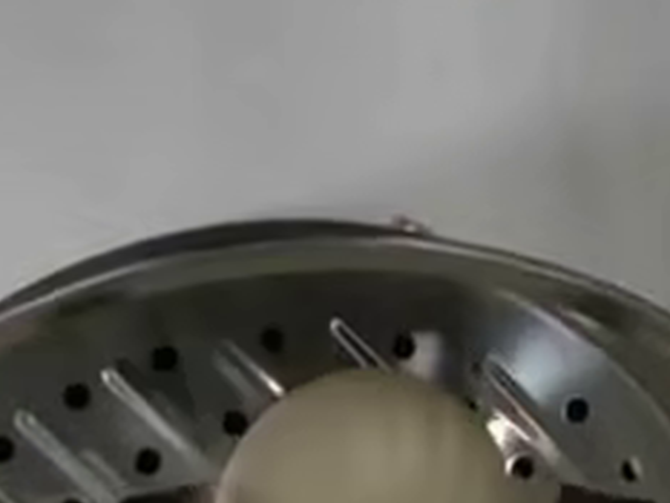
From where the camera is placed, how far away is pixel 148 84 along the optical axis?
386 millimetres

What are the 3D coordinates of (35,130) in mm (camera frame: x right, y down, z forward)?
(-120, -48, 378)

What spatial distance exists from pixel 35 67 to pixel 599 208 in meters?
0.25

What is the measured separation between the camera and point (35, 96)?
378 millimetres

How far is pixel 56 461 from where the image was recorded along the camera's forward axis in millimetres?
246

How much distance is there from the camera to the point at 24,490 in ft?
0.81

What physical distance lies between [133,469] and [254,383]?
4.1 centimetres

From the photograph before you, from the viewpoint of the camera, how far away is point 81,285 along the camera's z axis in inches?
7.36

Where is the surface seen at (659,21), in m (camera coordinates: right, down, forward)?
(0.145, -0.102, 0.422)

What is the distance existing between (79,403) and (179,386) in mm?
26

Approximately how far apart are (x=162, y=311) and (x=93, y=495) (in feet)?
0.19

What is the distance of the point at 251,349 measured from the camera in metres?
0.25

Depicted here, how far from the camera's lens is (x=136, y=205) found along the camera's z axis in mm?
386

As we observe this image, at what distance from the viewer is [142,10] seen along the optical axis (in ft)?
1.26

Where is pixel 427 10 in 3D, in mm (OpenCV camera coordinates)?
(39, -103, 405)

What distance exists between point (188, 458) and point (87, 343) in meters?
0.05

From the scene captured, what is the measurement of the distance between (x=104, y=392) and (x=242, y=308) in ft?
0.13

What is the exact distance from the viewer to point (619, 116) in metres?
0.42
